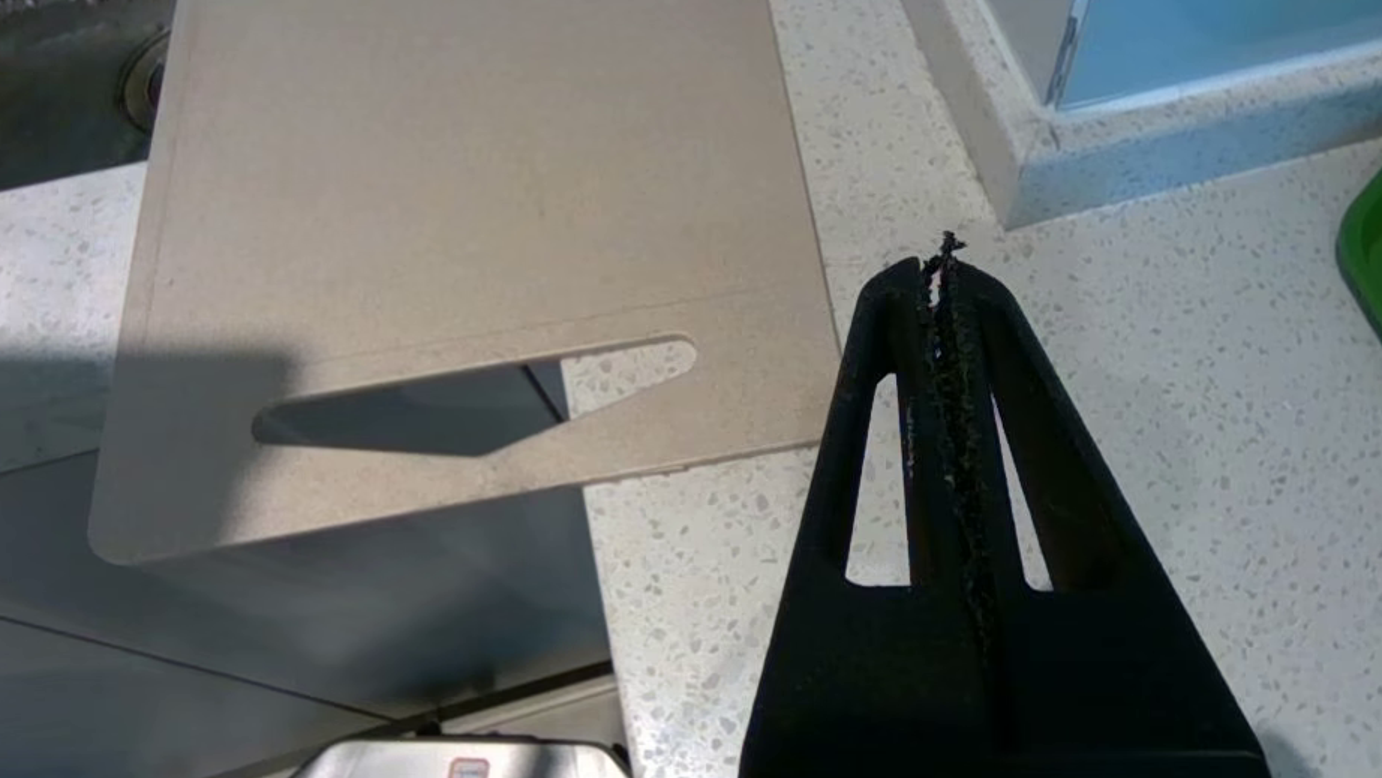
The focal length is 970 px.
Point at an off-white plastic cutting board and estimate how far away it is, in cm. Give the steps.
Position in the image: (474, 179)
Opposite edges: (144, 195), (780, 84)
Span in pixels = sqrt((780 - 144)**2 + (195 - 84)**2) = 646 px
Physical span ~ 26.6 cm
Distance = focal length * physical span / span in pixels = 970 * 26.6 / 646 = 39.9 cm
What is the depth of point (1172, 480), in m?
0.32
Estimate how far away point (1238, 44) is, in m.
0.33
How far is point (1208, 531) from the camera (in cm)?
31.2
